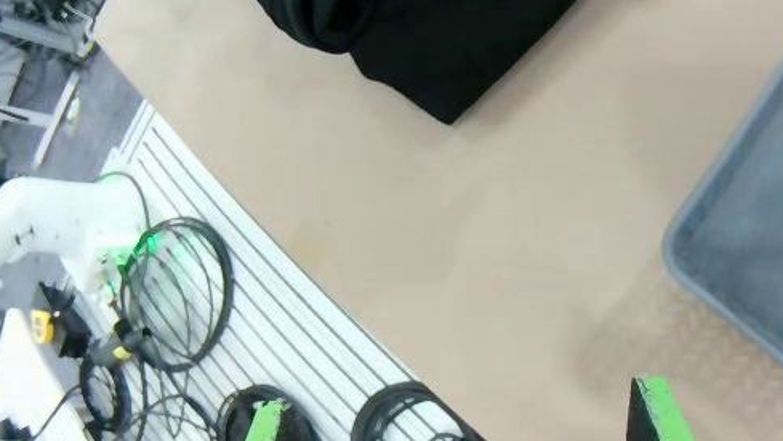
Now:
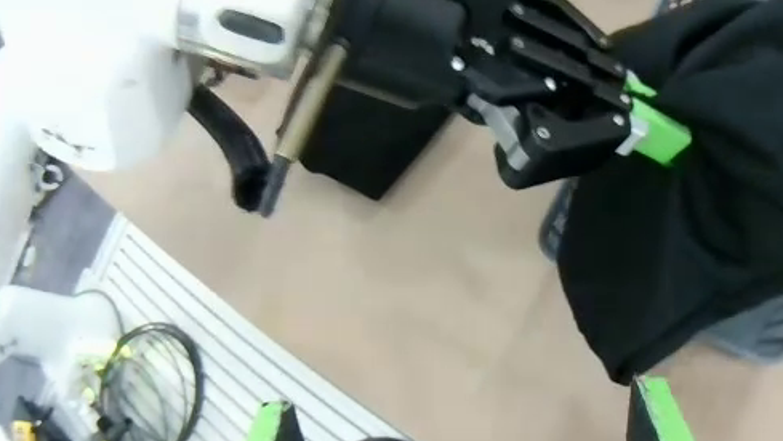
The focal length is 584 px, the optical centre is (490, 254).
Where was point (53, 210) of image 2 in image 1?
[99, 63]
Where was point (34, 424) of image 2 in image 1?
[52, 314]
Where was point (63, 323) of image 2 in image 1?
[81, 215]
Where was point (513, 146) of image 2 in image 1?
moved
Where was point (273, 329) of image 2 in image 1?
[309, 262]
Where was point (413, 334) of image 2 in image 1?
[478, 297]
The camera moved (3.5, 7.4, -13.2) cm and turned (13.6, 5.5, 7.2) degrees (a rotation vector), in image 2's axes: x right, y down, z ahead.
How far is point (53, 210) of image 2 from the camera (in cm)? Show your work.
Same point in image 1: (99, 63)
Lens distortion: too large to triangulate
Depth by eye ≈ 209.0 cm
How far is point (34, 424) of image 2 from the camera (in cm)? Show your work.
Same point in image 1: (52, 314)
Lens distortion: too large to triangulate
Depth by eye ≈ 84.2 cm
